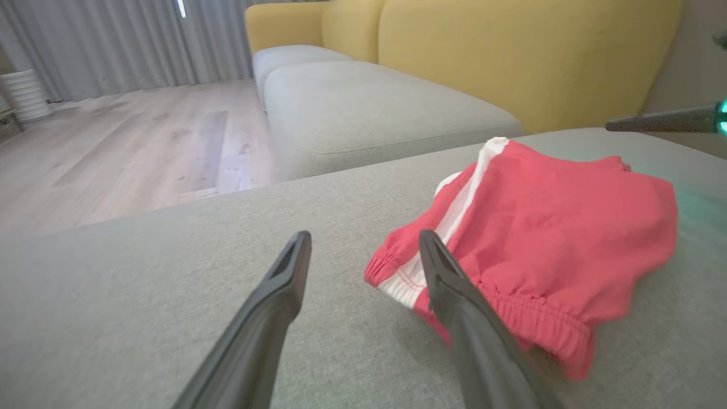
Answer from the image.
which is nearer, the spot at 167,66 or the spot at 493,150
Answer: spot at 493,150
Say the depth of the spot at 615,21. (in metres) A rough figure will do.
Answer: 0.5
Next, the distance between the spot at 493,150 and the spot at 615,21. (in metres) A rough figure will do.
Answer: 0.5
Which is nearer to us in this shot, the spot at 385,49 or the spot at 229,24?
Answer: spot at 385,49
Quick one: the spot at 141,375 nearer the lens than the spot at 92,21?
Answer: yes
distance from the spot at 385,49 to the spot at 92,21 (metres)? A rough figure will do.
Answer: 2.9
